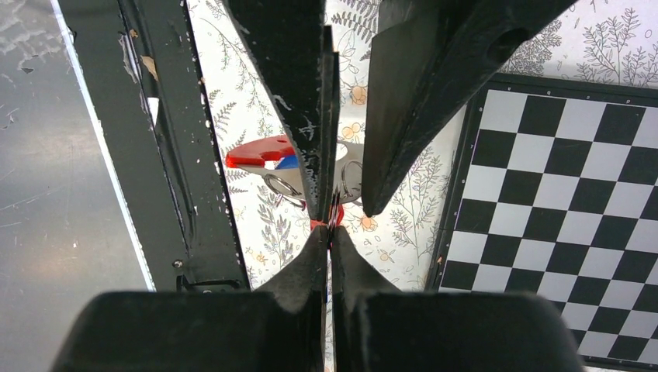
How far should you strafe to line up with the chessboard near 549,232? right 8.9 inches
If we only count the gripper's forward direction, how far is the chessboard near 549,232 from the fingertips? 4.2 inches
